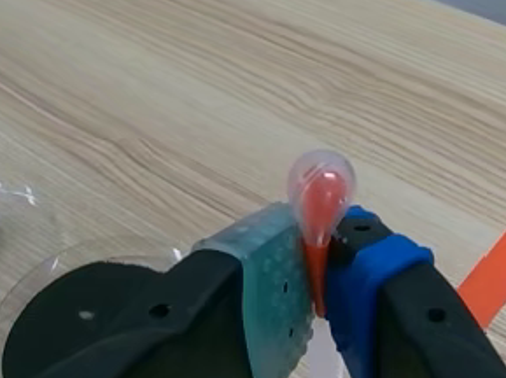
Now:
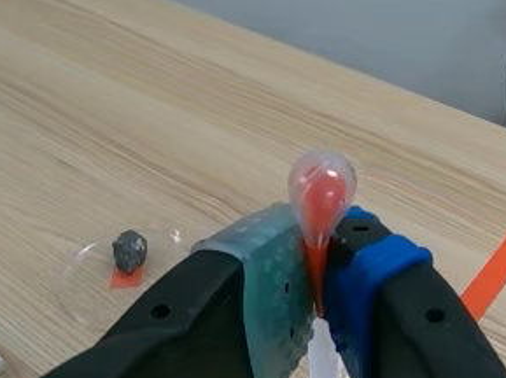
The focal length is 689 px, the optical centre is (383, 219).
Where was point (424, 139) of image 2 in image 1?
[419, 54]
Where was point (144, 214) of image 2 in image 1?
[3, 166]
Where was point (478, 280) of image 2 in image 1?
[486, 270]
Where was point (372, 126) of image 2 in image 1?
[345, 38]
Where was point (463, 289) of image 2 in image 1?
[460, 285]
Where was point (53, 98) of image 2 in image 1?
out of view
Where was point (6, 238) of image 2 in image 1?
out of view
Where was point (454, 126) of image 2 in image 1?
[464, 36]
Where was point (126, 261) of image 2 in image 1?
out of view
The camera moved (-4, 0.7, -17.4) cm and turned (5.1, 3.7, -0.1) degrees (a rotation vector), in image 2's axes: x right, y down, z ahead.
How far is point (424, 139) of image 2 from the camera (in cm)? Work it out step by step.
In image 1: (419, 54)
Lens distortion: small
Without the rotation = (419, 54) rotated by (-5.1, -3.7, 0.1) degrees = (374, 118)
Disparity in x = 374 - 424 = -50 px
Pixels from centre = 374 - 383 = -9 px
Depth = (focal length * move right - pixels from centre * move ahead) / disparity = (689 * (-4) - (-9) * (-17.4)) / (-50) = (-2756 - 156.6) / (-50) = -2912.6 / (-50) = 58.3 cm
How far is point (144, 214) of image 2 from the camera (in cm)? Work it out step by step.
In image 1: (3, 166)
Lens distortion: too large to triangulate
Depth: about 51.6 cm
